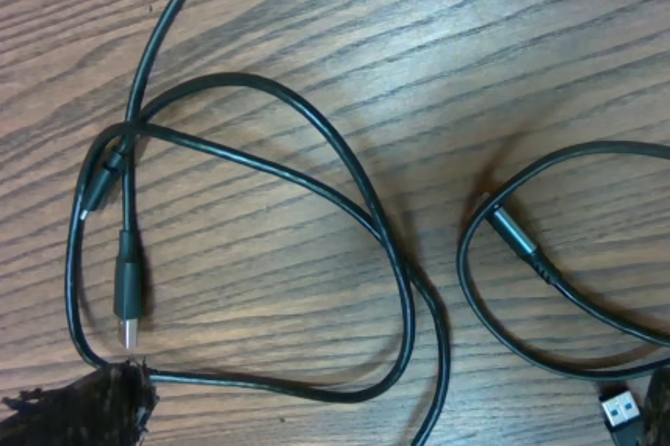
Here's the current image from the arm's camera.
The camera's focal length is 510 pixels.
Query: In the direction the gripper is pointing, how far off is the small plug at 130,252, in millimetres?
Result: 111mm in the pointing direction.
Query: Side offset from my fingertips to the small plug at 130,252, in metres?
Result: Looks like 0.113m left.
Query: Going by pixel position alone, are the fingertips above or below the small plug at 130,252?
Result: In the frame, the fingertips are below the small plug at 130,252.
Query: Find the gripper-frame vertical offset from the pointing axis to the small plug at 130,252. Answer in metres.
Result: It's 0.034m down in the gripper's frame.
